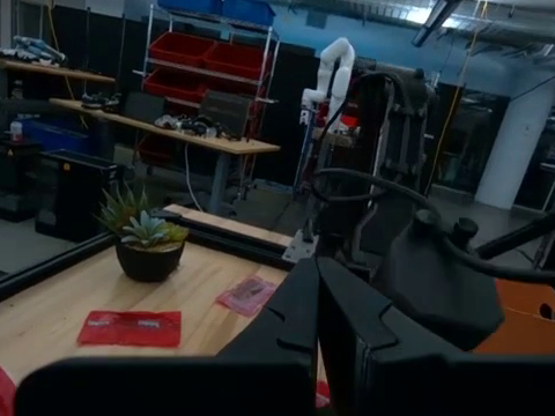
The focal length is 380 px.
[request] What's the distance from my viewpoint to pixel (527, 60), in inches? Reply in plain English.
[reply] Relative to the camera, pixel (527, 60) sits at a depth of 159.8 in.
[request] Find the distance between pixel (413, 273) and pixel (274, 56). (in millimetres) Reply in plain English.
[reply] Pixel (274, 56) lies at a distance from pixel (413, 273) of about 3579 mm.
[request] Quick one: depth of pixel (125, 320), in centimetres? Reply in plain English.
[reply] Pixel (125, 320) is at a depth of 45.9 cm.
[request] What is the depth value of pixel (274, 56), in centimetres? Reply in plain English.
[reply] Seen from the camera, pixel (274, 56) lies at a depth of 347.5 cm.
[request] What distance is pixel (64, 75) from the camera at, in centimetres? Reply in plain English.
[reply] Pixel (64, 75) has a depth from the camera of 314.4 cm.
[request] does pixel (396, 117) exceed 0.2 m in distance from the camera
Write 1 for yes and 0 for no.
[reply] 1
